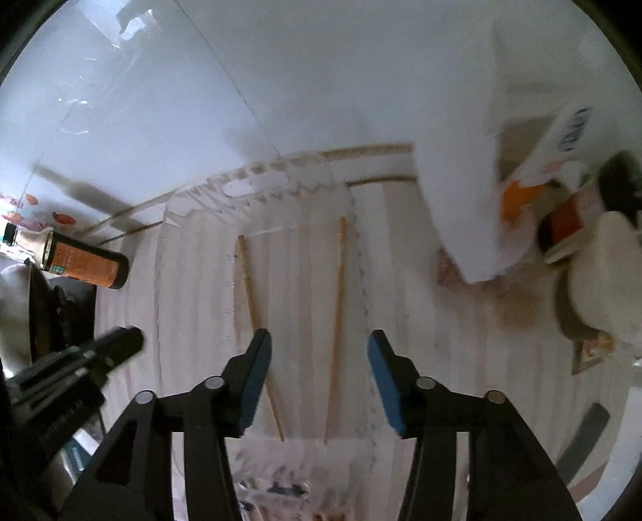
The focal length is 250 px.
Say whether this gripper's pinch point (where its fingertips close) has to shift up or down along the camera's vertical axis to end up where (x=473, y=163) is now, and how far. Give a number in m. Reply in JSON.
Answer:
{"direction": "up", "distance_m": 0.105}

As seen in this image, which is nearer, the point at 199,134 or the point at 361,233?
the point at 199,134

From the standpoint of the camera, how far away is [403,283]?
23.5 cm

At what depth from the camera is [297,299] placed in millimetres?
252

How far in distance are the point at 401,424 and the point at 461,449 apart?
23.2 cm

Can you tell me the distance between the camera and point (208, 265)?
0.938 feet

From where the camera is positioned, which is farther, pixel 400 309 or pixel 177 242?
pixel 177 242

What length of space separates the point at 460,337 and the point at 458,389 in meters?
0.06

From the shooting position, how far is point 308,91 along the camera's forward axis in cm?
14.9

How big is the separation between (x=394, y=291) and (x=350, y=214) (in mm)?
94

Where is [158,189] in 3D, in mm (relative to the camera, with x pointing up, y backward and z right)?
(108, -258, -209)

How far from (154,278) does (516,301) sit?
18.44 inches

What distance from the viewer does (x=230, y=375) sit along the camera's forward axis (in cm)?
8.1

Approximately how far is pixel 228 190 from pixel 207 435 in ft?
0.89

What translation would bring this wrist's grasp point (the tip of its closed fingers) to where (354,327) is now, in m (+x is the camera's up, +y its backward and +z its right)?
(-0.018, -0.107, 0.034)

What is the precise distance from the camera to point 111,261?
0.956 ft

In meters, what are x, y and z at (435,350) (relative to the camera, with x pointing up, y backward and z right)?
(-0.078, -0.216, 0.115)

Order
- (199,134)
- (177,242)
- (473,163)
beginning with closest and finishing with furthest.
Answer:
1. (473,163)
2. (199,134)
3. (177,242)

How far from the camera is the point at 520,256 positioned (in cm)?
16.6

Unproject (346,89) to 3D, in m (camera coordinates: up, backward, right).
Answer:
(0.137, -0.146, 0.021)

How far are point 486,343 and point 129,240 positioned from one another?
542 mm

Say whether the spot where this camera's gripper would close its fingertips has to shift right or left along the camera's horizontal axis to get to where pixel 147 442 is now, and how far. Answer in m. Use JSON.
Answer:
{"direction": "left", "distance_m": 0.049}

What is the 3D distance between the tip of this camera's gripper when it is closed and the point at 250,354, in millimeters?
46

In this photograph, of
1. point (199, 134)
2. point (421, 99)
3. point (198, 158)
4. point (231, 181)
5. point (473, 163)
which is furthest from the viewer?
point (231, 181)

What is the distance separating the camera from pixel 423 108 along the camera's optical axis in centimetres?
15.6

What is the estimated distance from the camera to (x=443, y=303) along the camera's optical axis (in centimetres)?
22.3
